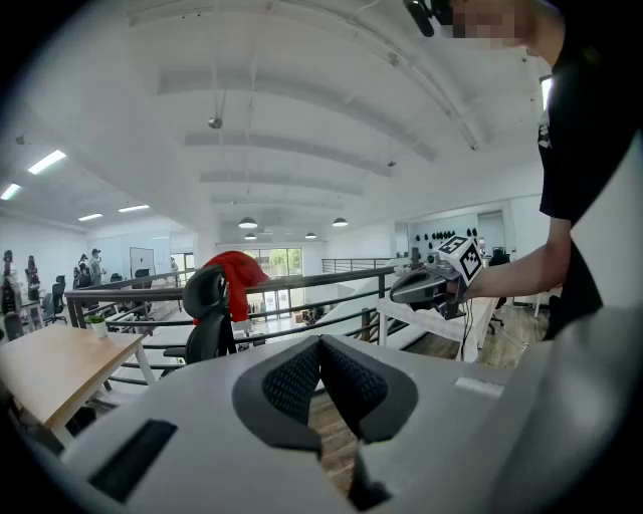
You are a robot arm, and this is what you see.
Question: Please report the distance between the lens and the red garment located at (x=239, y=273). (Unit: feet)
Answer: about 1.6 ft

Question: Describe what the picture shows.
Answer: A wide-angle view past dark gripper jaws shows a bright white office with a railing, a red cloth over a black chair, a wooden table, and a person on the right holding a device with a black-and-white patterned cube.

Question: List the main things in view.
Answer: gripper jaws, office chairs, red cloth, wooden table, potted plant, railing, person, ceiling lights

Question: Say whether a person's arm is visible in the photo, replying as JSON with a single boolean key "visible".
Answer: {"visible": true}

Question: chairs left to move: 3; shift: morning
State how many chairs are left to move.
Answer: 3 chairs

